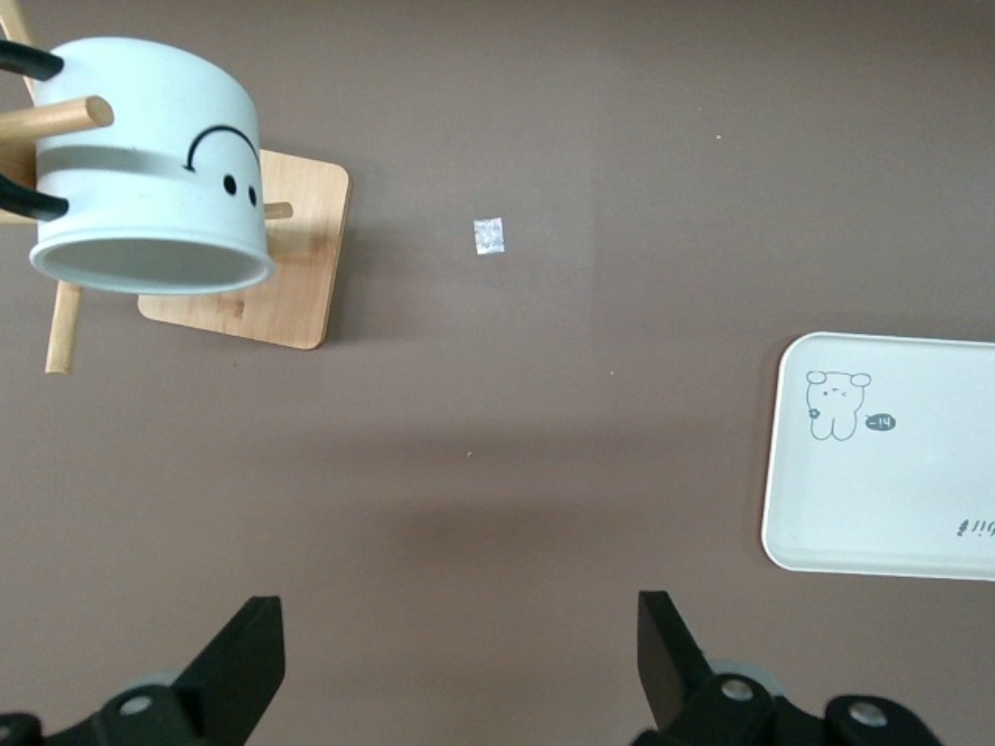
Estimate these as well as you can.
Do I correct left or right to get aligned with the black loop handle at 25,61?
left

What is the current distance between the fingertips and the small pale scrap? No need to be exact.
approx. 41 cm

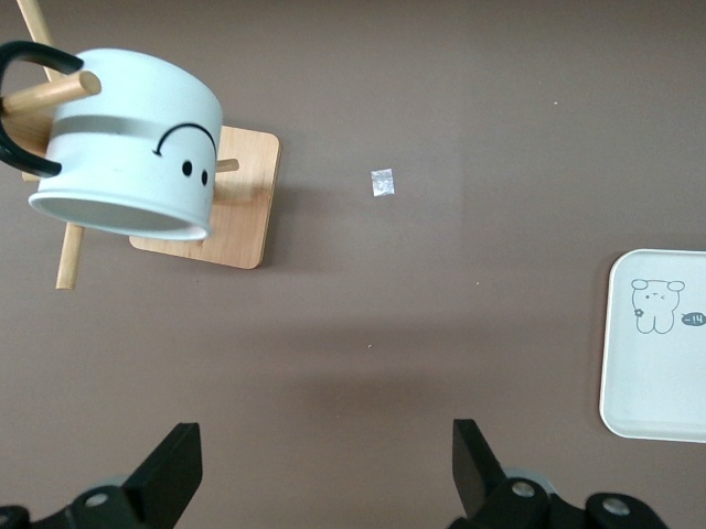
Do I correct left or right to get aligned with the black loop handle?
left

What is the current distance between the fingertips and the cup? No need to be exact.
approx. 16 cm

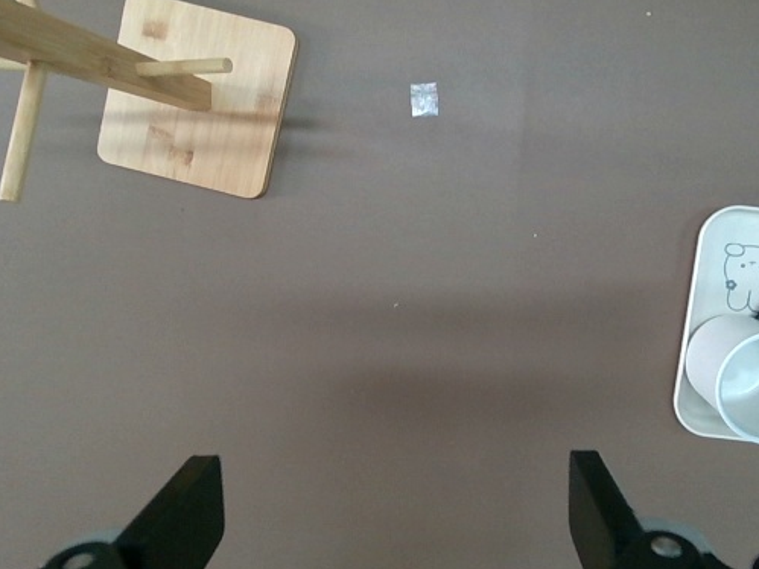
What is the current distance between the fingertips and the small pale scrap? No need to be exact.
approx. 43 cm

